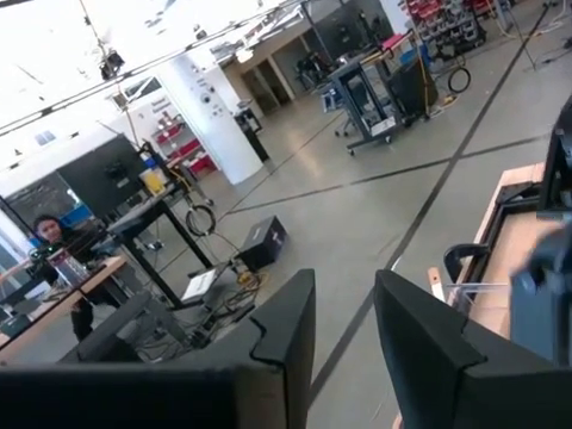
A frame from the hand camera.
* **point <100, 113> camera distance (feet):** 17
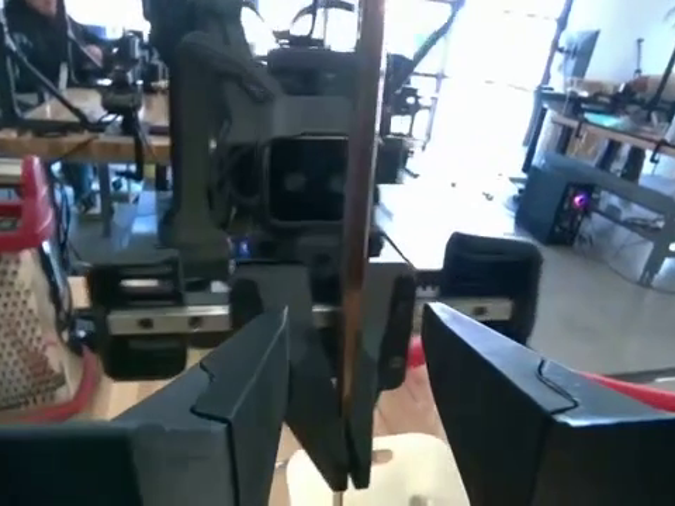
* **point <456, 207> camera distance (feet):** 12
